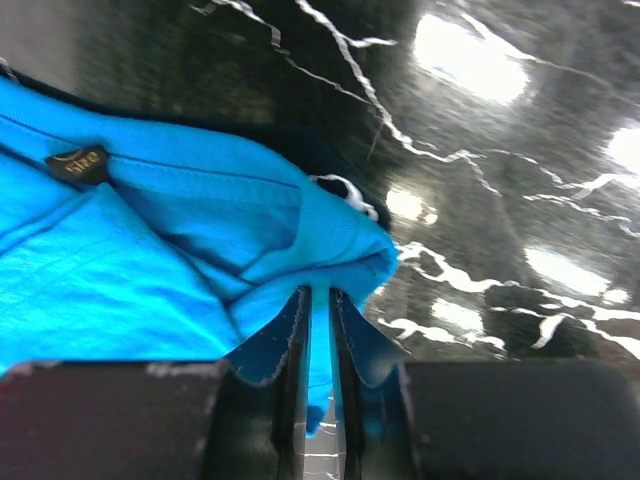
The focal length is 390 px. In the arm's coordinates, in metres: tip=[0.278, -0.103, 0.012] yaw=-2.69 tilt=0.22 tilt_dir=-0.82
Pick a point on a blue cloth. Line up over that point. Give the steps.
Blue cloth: at (165, 262)
Going straight down, the gripper lands at: (319, 295)
Offset right in the image: about -0.054 m
Offset up in the image: about 0.017 m
Image right, in the arm's axes = (cos(yaw), sin(yaw)) = (cos(-2.69), sin(-2.69)) = (-0.900, -0.436)
Image up, in the arm's axes = (-sin(yaw), cos(yaw)) = (0.436, -0.900)
Move = offset right * image right + offset up * image up = -0.054 * (-0.900, -0.436) + 0.017 * (0.436, -0.900) = (0.056, 0.008) m
Goal = tip + move = (0.278, -0.103) + (0.056, 0.008) = (0.334, -0.095) m
Length of the move = sqrt(0.056^2 + 0.008^2) = 0.057 m
Lined up before moving (within 0.02 m)? 0.057 >= 0.02, so no
